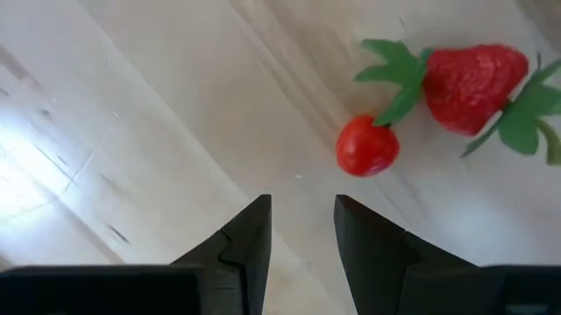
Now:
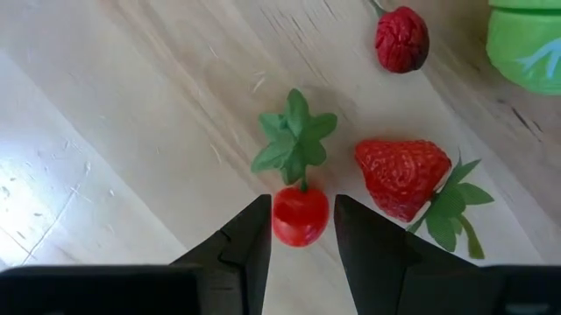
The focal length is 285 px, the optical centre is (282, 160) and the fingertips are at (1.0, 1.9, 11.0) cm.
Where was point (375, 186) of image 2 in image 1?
[439, 99]
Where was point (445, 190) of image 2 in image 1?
[520, 98]
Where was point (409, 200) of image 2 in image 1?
[479, 108]
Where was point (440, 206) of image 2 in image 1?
[513, 115]
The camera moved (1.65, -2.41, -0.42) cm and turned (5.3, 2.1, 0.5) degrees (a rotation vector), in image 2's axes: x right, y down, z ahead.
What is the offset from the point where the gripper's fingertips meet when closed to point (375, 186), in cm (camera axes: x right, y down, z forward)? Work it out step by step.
Match in image 1: (439, 99)
Lens distortion: small
Without the rotation = (439, 99) rotated by (-5.3, -2.1, -0.5) degrees = (423, 126)
Shift in y = 126 - 186 = -60 px
Pixels from centre = 126 - 160 = -34 px
Depth = (focal length · move down - pixels from centre · move ahead) / shift = (285 · (-2.41) - (-34) · (-0.42)) / (-60) = (-686.85 - 14.28) / (-60) = -701.13 / (-60) = 11.7 cm
Right of the camera = (x - centre x) · depth / focal length = (375 - 282) · 11.7 / 285 = 3.8 cm
Down from the camera = (y - centre y) · depth / focal length = (186 - 160) · 11.7 / 285 = 1.1 cm
Offset = (right, down, depth) - fingertips = (3.8, 1.1, 11.7) - (1.0, 1.9, 11.0) = (2.8, -0.8, 0.7) cm
Is that point where the fingertips would close? maybe
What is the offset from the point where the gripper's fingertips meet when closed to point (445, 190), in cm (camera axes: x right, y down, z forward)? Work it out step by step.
Match in image 1: (520, 98)
Lens distortion: small
Without the rotation = (520, 98) rotated by (-5.3, -2.1, -0.5) degrees = (499, 125)
Shift in y = 125 - 190 = -65 px
Pixels from centre = 125 - 160 = -35 px
Depth = (focal length · move down - pixels from centre · move ahead) / shift = (285 · (-2.41) - (-35) · (-0.42)) / (-65) = (-686.85 - 14.7) / (-65) = -701.55 / (-65) = 10.8 cm
Right of the camera = (x - centre x) · depth / focal length = (445 - 282) · 10.8 / 285 = 6.2 cm
Down from the camera = (y - centre y) · depth / focal length = (190 - 160) · 10.8 / 285 = 1.1 cm
Offset = (right, down, depth) - fingertips = (6.2, 1.1, 10.8) - (1.0, 1.9, 11.0) = (5.2, -0.8, -0.2) cm
Is that point where the fingertips would close? no
